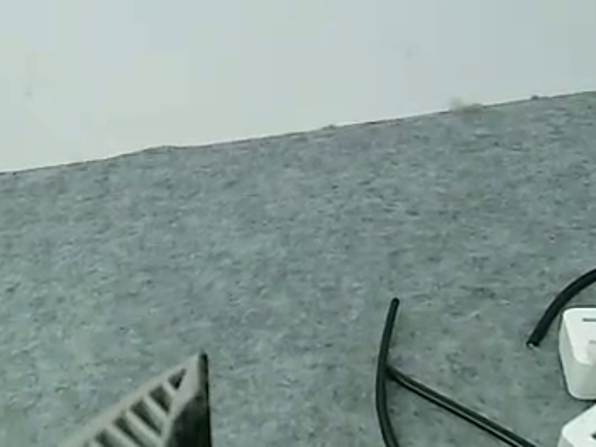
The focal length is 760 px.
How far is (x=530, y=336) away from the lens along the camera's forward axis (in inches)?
11.65

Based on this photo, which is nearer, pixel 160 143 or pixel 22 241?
pixel 22 241

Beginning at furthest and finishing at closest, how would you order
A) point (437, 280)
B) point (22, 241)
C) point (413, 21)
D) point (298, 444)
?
point (413, 21), point (22, 241), point (437, 280), point (298, 444)

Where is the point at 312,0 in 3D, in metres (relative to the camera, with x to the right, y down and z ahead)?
(0.008, -0.124, 0.431)

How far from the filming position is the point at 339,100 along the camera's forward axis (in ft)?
1.52

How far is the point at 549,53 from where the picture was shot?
1.488 feet

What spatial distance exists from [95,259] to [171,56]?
13.4cm

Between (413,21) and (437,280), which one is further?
(413,21)

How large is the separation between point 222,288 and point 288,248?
40 mm

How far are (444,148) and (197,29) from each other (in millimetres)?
155

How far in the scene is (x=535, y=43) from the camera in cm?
45.0

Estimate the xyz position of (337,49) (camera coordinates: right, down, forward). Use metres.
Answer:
(0.023, -0.101, 0.447)

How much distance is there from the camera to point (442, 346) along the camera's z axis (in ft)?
0.99

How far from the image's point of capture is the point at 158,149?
1.554ft

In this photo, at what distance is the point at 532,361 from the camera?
288 mm

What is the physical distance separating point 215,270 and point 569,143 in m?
0.21

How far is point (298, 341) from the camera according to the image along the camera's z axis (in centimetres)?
31.3

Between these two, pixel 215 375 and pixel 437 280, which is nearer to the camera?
pixel 215 375

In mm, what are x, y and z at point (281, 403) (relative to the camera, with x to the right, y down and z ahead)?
(-6, 68, 286)

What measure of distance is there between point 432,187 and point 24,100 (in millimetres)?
244

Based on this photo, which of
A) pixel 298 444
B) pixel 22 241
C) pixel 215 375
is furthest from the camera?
pixel 22 241

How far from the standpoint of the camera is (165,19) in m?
0.43

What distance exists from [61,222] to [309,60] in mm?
168
